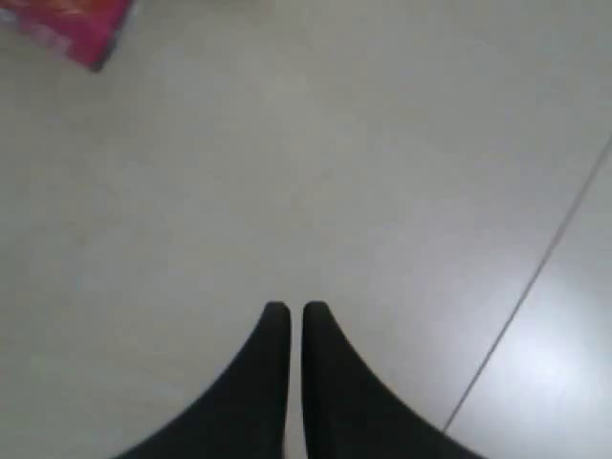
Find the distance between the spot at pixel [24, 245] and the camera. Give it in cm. ~24.5 cm.
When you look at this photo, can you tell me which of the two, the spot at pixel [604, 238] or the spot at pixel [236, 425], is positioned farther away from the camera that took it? The spot at pixel [604, 238].
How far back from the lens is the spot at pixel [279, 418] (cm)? ~7.1 cm.
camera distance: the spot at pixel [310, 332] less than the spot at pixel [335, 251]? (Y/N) Y.
